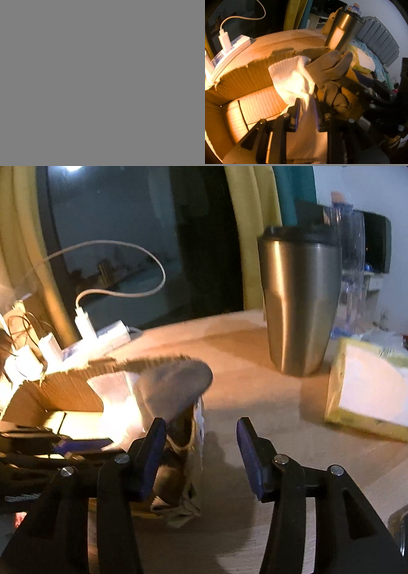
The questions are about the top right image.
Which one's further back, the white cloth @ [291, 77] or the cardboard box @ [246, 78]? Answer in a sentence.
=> My answer is the white cloth.
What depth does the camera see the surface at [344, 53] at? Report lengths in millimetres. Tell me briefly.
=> 266 millimetres, roughly.
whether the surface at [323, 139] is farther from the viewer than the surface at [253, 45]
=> no
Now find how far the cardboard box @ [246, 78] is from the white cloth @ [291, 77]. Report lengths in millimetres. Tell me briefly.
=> Straight line: 75 millimetres.
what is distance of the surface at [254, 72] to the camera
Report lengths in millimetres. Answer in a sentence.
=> It's 91 millimetres away.
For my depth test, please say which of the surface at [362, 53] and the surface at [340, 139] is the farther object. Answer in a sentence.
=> The more distant is the surface at [362, 53].
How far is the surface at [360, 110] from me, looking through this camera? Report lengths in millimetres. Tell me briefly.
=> Roughly 93 millimetres from the viewpoint.
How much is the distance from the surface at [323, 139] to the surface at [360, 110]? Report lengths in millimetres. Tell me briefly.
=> About 85 millimetres.
